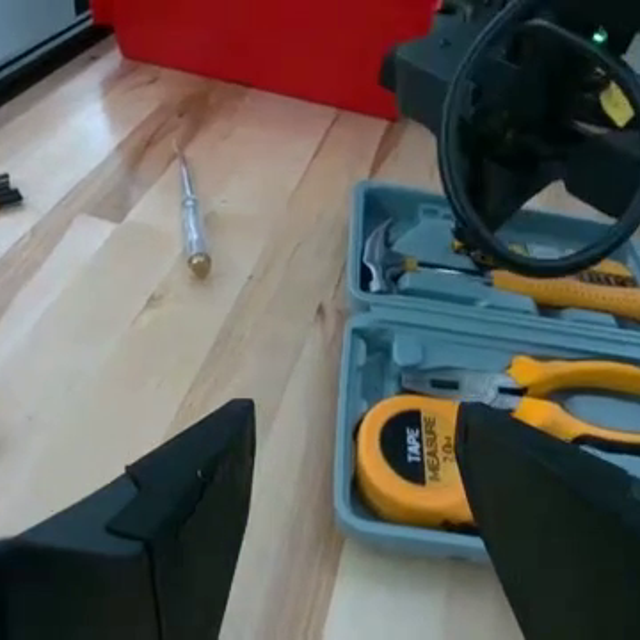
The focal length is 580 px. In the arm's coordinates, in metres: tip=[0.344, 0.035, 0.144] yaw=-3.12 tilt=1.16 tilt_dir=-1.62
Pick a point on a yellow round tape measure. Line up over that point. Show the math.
Yellow round tape measure: pixel (409, 486)
Where the gripper would land: below the picture
Gap right in the picture ≈ 0.045 m
Gap up in the picture ≈ 0.058 m
Picture right, in the arm's axes = (cos(yaw), sin(yaw)) = (cos(-3.12), sin(-3.12)) = (-1.000, -0.022)
Picture up, in the arm's axes = (-sin(yaw), cos(yaw)) = (0.022, -1.000)
Move = gap right × picture right + gap up × picture up = 0.045 × (-1.000, -0.022) + 0.058 × (0.022, -1.000) = (-0.044, -0.059) m
New position = tip + move = (0.344, 0.035) + (-0.044, -0.059) = (0.300, -0.024) m
Length of the move = √((-0.044)² + (-0.059)²) = 0.074 m
Lined up before the move (within 0.02 m)? 0.074 ≥ 0.02, so no
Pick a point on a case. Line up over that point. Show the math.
Case: pixel (448, 322)
Where the gripper would land: below the picture
Gap right in the picture ≈ 0.077 m
Gap up in the picture ≈ 0.154 m
Picture right, in the arm's axes = (cos(yaw), sin(yaw)) = (cos(-3.12), sin(-3.12)) = (-1.000, -0.022)
Picture up, in the arm's axes = (-sin(yaw), cos(yaw)) = (0.022, -1.000)
Move = gap right × picture right + gap up × picture up = 0.077 × (-1.000, -0.022) + 0.154 × (0.022, -1.000) = (-0.074, -0.156) m
New position = tip + move = (0.344, 0.035) + (-0.074, -0.156) = (0.270, -0.121) m
Length of the move = √((-0.074)² + (-0.156)²) = 0.173 m
Lined up before the move (within 0.02 m)? 0.173 ≥ 0.02, so no
